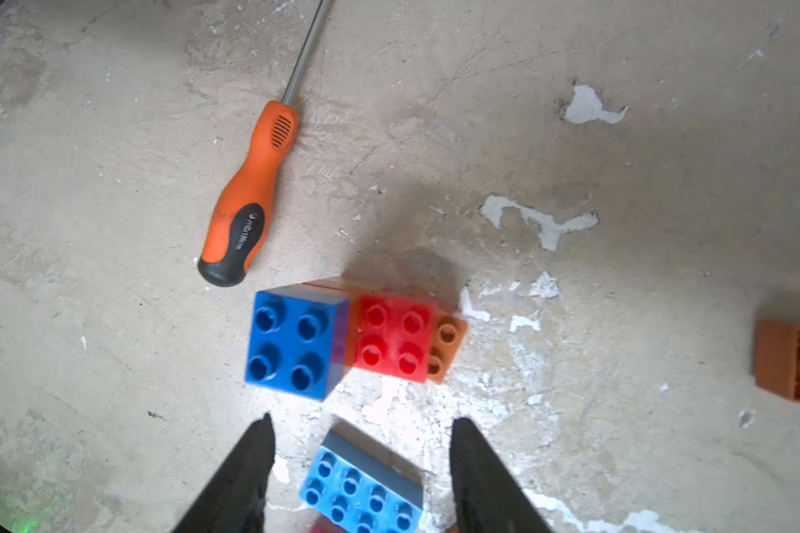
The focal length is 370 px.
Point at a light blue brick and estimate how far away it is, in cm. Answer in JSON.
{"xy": [361, 501], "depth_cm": 20.5}
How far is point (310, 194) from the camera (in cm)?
24.0
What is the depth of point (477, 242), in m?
0.219
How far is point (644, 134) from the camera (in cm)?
20.4
